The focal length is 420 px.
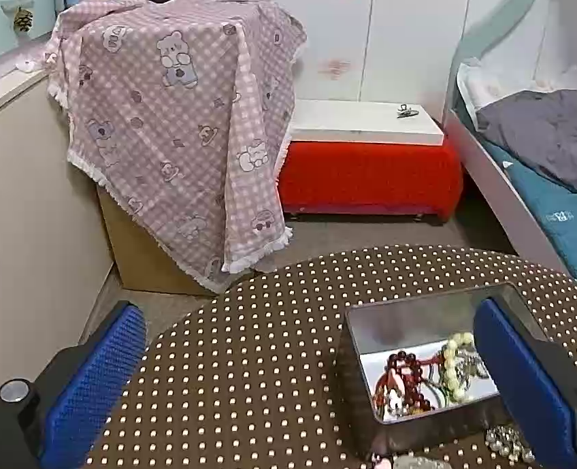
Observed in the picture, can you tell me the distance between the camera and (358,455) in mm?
263

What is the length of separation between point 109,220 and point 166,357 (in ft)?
3.082

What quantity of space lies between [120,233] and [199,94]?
1.684 feet

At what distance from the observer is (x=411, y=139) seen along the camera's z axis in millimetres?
1427

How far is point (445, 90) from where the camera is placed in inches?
63.27

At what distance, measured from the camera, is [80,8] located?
2.783 feet

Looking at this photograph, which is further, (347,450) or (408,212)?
(408,212)

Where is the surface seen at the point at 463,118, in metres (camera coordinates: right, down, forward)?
(0.682, -0.443, 1.492)

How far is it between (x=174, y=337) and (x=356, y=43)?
1.470 meters

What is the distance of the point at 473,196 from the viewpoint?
1.687 m

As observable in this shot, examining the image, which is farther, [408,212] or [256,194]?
[408,212]

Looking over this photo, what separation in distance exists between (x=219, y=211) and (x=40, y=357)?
58.6 cm

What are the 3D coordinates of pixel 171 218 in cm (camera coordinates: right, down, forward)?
(-30.7, -3.7, 107.5)

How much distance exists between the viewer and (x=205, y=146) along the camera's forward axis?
3.157 ft

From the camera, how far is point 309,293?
0.389m

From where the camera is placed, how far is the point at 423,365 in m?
0.320

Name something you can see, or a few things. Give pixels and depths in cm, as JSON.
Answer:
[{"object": "round brown polka-dot table", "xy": [253, 344], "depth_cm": 34.0}, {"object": "metal tin", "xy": [375, 316], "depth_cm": 29.7}]

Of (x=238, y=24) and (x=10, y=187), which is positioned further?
(x=238, y=24)
